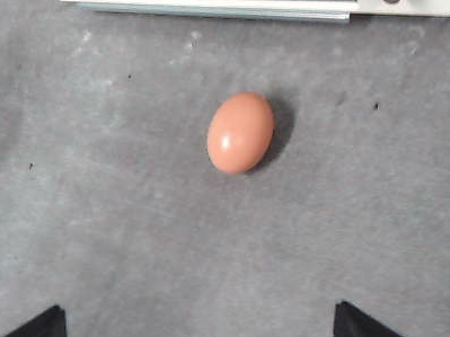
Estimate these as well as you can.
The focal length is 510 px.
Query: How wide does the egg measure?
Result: 1.6 in
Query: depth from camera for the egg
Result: 13.2 in
